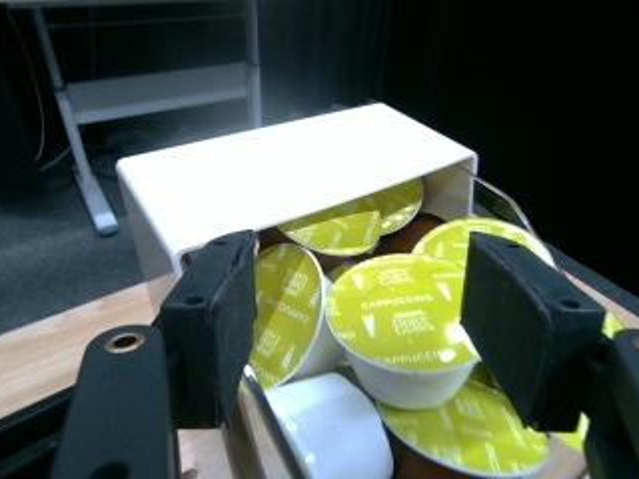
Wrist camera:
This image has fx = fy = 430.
**Question:** Work out how much farther the spot at (408, 362) lies from the camera than the spot at (504, 262) does. A rough figure will do. Tell me briefly.
**Answer:** I'd say 0.03m.

**Question:** Give the 3D distance separating the spot at (396, 440) and the spot at (202, 222). A rough figure will do. Tell me briefly.
**Answer:** Close to 0.09m.

**Question:** Compared with the yellow-lidded capsule at (400, 316), is the spot at (128, 100) farther from the camera? Return a boolean.
**Answer:** True

